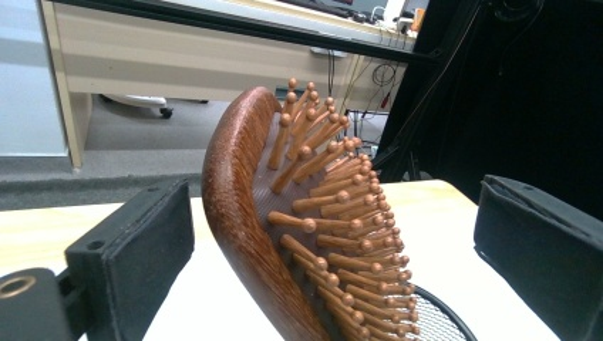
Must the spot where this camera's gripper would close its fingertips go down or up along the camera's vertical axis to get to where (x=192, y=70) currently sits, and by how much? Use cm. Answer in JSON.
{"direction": "up", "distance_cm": 40.1}

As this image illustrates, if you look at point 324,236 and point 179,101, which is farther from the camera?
point 179,101

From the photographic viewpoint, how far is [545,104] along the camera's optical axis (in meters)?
1.107

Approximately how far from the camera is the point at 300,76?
4.566 feet

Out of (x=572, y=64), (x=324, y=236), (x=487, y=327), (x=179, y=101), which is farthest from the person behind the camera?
(x=179, y=101)

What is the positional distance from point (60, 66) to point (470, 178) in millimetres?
1645

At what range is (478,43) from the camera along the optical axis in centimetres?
119.5

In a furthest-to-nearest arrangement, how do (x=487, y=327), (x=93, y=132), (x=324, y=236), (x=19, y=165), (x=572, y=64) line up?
(x=93, y=132) → (x=19, y=165) → (x=572, y=64) → (x=487, y=327) → (x=324, y=236)

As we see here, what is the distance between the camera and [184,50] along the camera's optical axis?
1.148 meters

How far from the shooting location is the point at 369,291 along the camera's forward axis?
0.074 m

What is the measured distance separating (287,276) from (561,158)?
136.6 centimetres

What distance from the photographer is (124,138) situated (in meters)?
1.461

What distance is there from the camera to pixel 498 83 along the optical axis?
1.245 meters

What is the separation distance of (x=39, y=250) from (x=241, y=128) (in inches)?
12.38

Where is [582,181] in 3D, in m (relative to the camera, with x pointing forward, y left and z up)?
(1.028, -0.941, -0.036)

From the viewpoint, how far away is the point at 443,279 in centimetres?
34.4

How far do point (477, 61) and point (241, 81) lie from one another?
3.170ft

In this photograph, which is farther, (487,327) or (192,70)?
(192,70)

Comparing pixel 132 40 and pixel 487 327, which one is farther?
pixel 132 40

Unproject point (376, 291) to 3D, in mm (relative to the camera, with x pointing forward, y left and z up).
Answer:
(74, -18, -29)

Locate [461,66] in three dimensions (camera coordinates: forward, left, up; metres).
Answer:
(1.227, -0.637, 0.418)

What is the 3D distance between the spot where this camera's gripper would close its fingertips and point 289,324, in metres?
0.050

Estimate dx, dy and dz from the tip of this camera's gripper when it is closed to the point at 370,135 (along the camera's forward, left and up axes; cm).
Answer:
(185.2, -42.5, 22.9)

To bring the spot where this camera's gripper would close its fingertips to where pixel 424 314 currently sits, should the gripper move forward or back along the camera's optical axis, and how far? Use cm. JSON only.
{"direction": "forward", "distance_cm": 7.2}

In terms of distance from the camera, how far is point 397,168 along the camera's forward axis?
4.690ft

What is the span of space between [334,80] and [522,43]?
747mm

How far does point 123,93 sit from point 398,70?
4.108 ft
